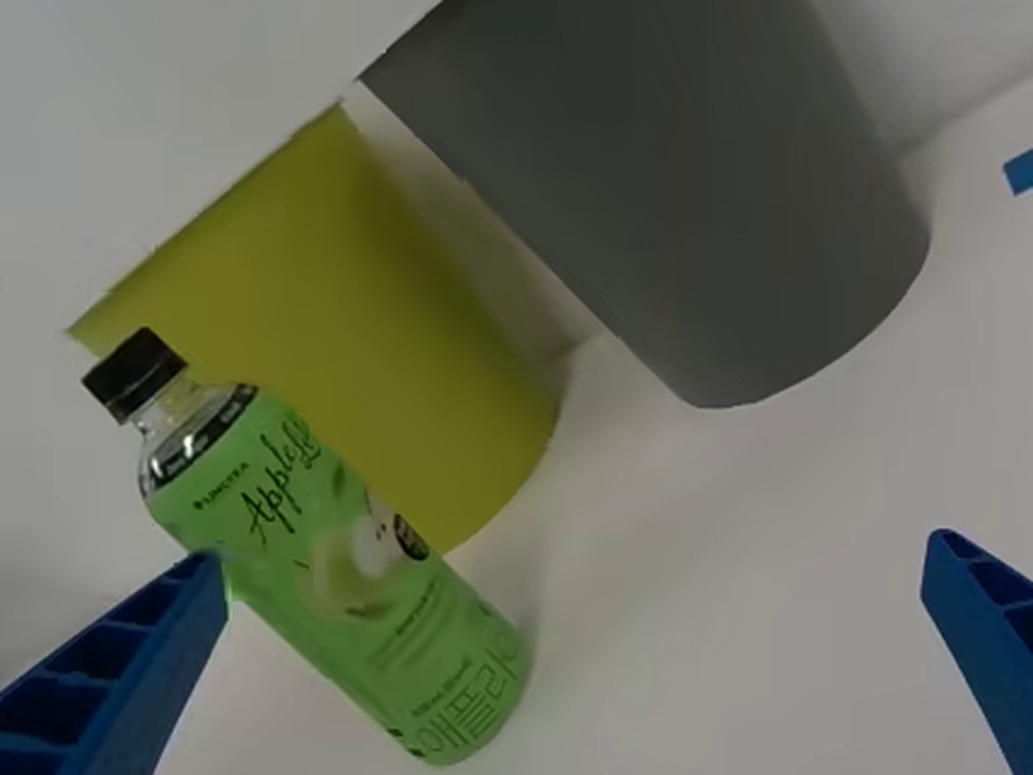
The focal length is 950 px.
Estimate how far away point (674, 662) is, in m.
0.341
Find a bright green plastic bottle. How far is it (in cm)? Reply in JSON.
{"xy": [288, 525], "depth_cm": 34.0}
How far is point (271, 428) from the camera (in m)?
0.345
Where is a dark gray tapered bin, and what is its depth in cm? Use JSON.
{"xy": [650, 85], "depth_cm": 37.6}
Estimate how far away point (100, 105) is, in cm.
61.8
